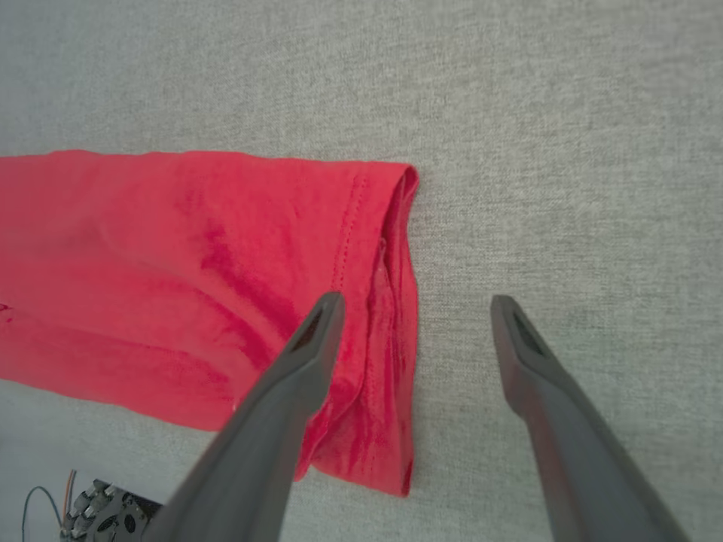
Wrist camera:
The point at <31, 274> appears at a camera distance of 0.23 meters.
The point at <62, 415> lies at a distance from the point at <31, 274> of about 0.10 meters.
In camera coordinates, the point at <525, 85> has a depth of 0.12 meters.
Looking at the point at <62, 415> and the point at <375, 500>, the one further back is the point at <62, 415>.
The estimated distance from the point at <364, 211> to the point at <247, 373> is 0.09 meters.
